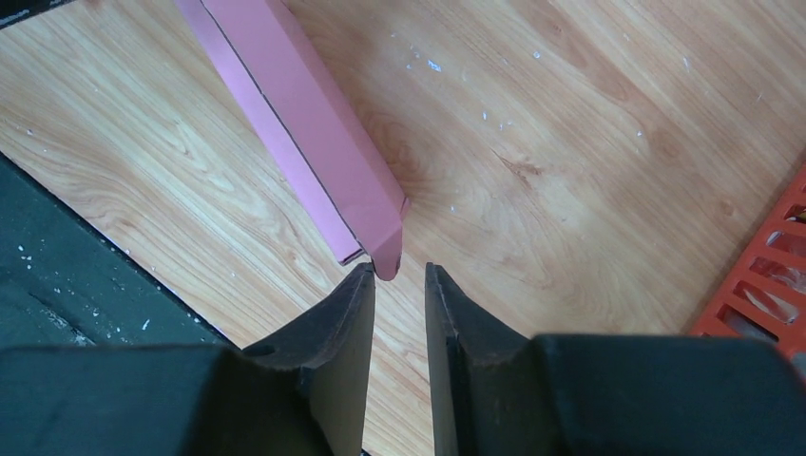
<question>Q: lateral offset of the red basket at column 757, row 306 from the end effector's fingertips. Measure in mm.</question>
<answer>My estimate is 179 mm right.</answer>
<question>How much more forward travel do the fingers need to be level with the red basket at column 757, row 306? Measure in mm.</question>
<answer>14 mm forward.</answer>
